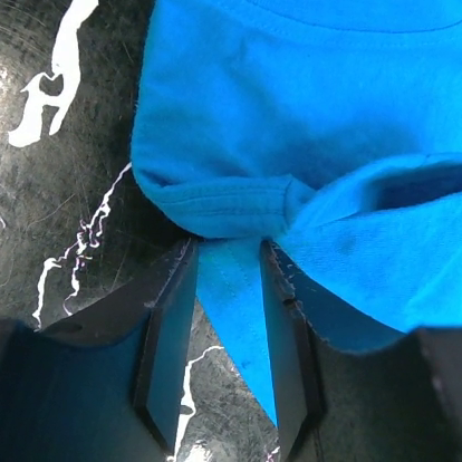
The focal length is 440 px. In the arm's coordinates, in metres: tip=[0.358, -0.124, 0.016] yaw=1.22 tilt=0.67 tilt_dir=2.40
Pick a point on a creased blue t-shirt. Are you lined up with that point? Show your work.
Creased blue t-shirt: pixel (330, 66)
Spot straight below the gripper: (224, 252)
Gap right in the picture ≈ 0.036 m
Gap up in the picture ≈ 0.063 m
Picture right, in the arm's axes = (cos(yaw), sin(yaw)) = (cos(1.22), sin(1.22)) = (0.344, 0.939)
Picture up, in the arm's axes = (-sin(yaw), cos(yaw)) = (-0.939, 0.344)
Move = gap right * picture right + gap up * picture up = 0.036 * (0.344, 0.939) + 0.063 * (-0.939, 0.344) = (-0.047, 0.055) m
Goal = tip + move = (0.358, -0.124) + (-0.047, 0.055) = (0.311, -0.069) m
Length of the move = sqrt((-0.047)^2 + 0.055^2) = 0.072 m
Lined up (within 0.02 m)? 0.072 >= 0.02, so no
